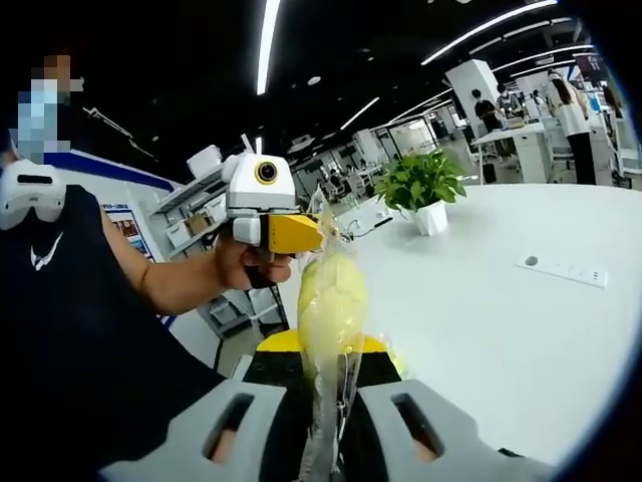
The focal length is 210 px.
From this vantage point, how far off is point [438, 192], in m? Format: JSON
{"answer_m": 0.648}
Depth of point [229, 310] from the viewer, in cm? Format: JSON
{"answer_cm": 230.9}
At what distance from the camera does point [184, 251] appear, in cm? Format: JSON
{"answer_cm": 235.3}
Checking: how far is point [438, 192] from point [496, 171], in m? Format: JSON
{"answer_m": 3.732}
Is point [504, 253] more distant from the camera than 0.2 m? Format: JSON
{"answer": true}
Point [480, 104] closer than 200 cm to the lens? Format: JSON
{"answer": false}
